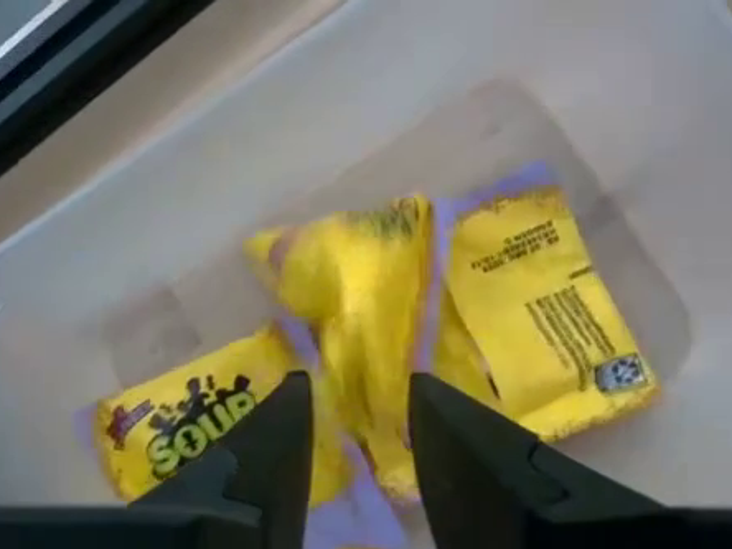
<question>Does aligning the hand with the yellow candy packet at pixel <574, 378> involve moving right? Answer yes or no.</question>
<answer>yes</answer>
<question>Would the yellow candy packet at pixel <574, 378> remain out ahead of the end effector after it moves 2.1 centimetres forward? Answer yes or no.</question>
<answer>yes</answer>
